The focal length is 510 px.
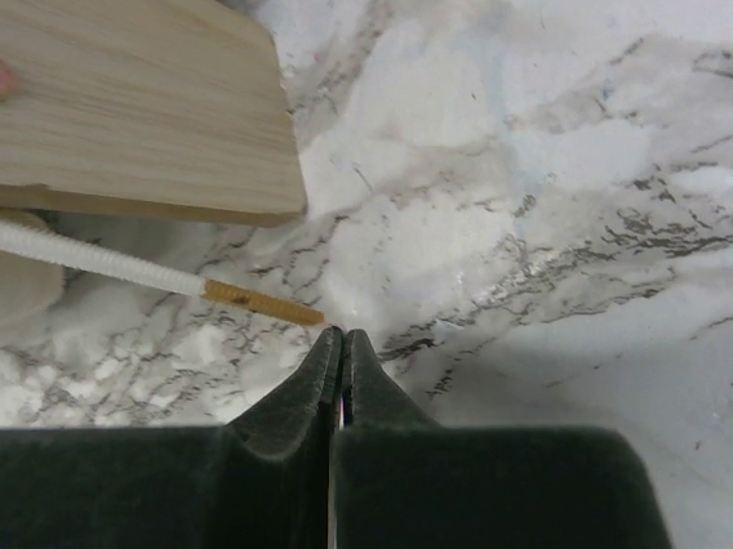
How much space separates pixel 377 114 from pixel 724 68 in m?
0.09

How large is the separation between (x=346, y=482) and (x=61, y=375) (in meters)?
0.31

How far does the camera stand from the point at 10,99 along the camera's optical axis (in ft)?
0.35

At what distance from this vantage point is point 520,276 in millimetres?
138

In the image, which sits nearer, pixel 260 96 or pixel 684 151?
pixel 684 151

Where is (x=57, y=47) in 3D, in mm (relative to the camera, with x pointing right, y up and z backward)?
(-73, 54, -118)

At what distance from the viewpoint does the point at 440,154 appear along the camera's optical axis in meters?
0.15

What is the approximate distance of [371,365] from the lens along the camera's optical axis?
112mm

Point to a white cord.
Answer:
[81, 253]

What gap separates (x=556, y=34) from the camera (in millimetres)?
132

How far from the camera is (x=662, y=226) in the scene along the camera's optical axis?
0.389ft

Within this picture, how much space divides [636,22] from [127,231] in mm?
225

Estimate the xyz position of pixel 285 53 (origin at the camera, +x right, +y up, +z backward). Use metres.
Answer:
(-0.030, 0.082, -0.186)

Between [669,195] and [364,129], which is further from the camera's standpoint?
[364,129]

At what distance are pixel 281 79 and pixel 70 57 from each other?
8.0cm

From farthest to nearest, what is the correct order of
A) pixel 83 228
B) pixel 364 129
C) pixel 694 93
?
1. pixel 83 228
2. pixel 364 129
3. pixel 694 93

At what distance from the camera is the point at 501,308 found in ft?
0.46

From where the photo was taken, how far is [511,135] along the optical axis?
139 mm
